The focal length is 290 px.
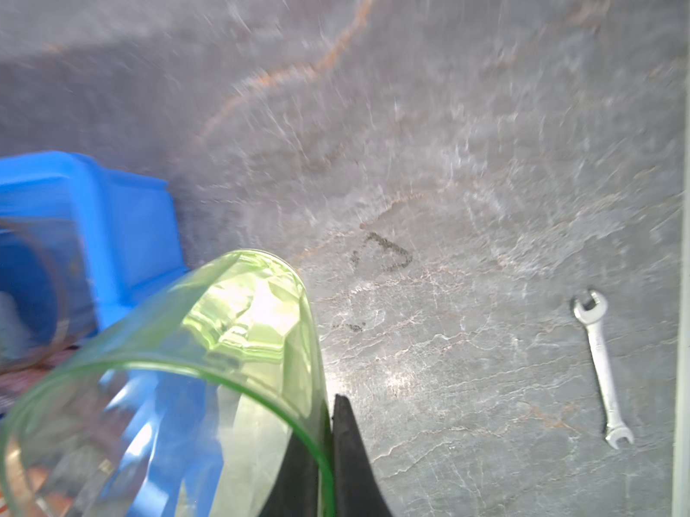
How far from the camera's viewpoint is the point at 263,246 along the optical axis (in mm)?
239

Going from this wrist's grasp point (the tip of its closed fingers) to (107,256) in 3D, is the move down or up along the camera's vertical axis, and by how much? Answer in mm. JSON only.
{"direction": "up", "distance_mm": 48}

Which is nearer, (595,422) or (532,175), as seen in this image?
(532,175)

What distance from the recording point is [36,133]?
219 millimetres

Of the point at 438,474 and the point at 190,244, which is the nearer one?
the point at 190,244

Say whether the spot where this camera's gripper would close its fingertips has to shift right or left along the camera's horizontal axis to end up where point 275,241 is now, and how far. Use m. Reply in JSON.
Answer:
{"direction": "left", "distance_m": 0.050}

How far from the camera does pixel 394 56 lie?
0.714 ft

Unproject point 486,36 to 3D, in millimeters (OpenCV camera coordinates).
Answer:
(103, -153, 218)

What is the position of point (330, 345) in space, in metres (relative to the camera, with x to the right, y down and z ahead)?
(-0.013, 0.070, 0.256)

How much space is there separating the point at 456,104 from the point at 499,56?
0.043 metres

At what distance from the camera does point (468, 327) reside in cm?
25.6

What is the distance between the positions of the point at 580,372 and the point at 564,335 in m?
0.034

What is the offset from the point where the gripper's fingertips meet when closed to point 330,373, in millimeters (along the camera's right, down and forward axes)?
(-5, 48, 165)

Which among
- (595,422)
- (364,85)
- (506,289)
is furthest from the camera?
(595,422)

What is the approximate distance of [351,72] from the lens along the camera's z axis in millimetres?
218

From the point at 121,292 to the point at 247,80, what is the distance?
6.64 inches

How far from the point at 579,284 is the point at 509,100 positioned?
0.149 m

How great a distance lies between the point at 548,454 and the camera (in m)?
0.278

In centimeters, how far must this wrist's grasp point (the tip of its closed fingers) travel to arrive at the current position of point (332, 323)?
15.7

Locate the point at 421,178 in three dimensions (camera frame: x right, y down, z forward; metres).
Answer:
(0.059, -0.059, 0.233)

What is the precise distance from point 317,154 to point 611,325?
27.4 cm

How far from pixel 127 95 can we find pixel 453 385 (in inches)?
13.92

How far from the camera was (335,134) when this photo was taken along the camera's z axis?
226mm

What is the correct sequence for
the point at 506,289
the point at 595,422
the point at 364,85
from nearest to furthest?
the point at 364,85 < the point at 506,289 < the point at 595,422

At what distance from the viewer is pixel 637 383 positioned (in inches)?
10.58

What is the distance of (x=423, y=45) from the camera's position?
0.712 ft
